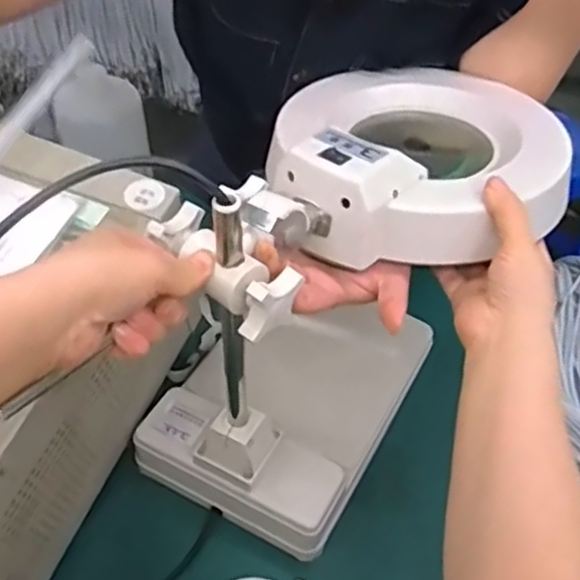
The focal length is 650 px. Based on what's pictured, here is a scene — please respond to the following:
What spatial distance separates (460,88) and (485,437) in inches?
12.72

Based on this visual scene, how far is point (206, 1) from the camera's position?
609mm

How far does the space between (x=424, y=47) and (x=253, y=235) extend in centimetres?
26.9

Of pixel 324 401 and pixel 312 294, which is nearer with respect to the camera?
pixel 312 294

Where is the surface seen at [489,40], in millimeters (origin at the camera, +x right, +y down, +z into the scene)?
(170, -209, 577)

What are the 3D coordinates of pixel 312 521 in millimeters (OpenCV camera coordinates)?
(18, 192, 514)

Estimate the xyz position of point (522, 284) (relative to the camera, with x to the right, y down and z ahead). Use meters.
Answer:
(0.143, -0.002, 0.397)

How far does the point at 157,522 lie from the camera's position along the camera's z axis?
1.856 feet

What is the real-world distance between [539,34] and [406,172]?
0.230 metres

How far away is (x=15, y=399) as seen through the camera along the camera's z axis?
12.90 inches

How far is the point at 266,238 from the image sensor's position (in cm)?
41.3

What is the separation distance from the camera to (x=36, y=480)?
0.446 meters

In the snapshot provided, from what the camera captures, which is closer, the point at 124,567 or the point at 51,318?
the point at 51,318

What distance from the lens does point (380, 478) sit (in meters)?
0.602

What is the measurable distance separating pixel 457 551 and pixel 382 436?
0.930ft

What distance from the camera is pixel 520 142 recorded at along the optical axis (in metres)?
0.502

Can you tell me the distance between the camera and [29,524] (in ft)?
1.499

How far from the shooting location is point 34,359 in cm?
31.0

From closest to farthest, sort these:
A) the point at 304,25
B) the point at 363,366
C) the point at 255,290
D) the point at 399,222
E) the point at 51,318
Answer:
the point at 51,318 < the point at 255,290 < the point at 399,222 < the point at 304,25 < the point at 363,366

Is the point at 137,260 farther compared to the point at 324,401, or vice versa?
the point at 324,401

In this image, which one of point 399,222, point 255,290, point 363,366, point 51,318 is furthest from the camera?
point 363,366

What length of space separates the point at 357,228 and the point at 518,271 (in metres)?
0.107

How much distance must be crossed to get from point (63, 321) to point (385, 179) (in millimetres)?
231
